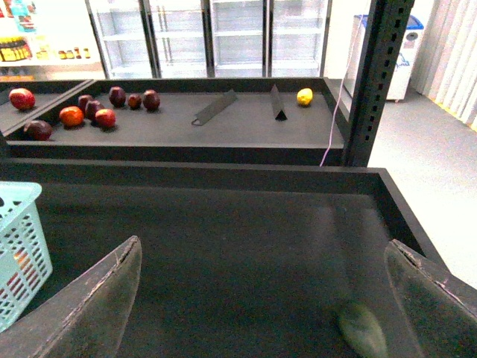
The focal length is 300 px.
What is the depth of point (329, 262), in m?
0.59
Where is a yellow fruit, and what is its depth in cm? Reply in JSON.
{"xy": [305, 95], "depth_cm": 130.2}
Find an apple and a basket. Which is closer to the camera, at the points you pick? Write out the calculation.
Apple: pixel (22, 98), depth: about 137.5 cm
Basket: pixel (25, 264), depth: about 49.2 cm
Comparison: 49.2 < 137.5
Closer to the camera: basket
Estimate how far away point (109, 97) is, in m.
1.39
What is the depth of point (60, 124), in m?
1.23
